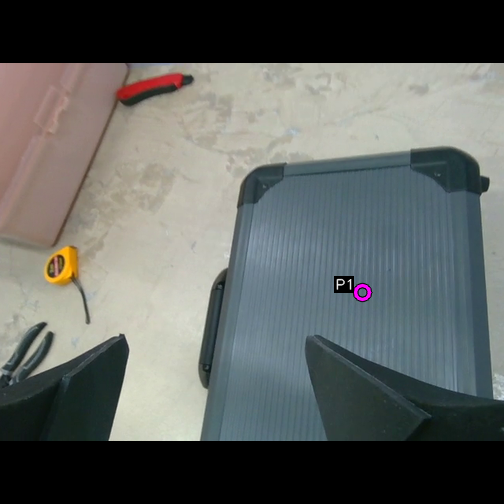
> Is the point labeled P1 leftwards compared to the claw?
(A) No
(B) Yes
A
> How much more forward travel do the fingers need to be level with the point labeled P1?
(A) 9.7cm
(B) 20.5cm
A
